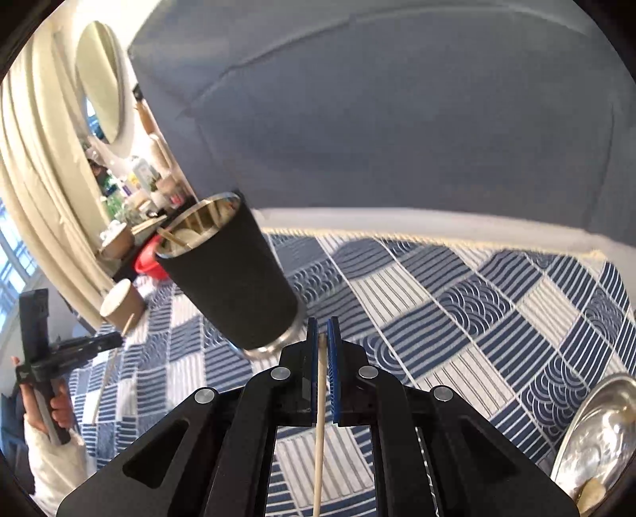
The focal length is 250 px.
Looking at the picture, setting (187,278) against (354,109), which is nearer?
(187,278)

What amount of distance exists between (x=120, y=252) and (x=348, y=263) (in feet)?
2.010

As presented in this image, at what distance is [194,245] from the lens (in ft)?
0.580

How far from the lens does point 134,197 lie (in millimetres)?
724

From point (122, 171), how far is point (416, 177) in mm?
1076

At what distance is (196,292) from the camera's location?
0.675ft

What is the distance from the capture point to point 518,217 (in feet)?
0.902

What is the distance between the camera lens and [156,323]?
1.220 ft

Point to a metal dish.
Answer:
[596,433]

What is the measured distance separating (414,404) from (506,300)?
24.1cm

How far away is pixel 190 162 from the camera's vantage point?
0.548 meters

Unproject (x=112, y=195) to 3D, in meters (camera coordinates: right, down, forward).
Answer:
(-0.883, -0.298, 0.751)

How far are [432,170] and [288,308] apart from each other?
27.3 centimetres

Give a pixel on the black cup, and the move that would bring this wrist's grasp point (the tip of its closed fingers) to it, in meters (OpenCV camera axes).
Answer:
[234, 278], offset (-0.074, -0.024, 0.078)

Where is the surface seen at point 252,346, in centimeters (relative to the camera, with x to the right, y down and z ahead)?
(-7.5, 9.3, 26.4)

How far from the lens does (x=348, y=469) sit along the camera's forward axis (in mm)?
155

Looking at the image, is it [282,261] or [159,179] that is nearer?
[282,261]

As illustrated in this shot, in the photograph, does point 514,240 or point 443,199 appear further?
point 443,199

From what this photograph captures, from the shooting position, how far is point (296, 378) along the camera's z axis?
0.246 ft
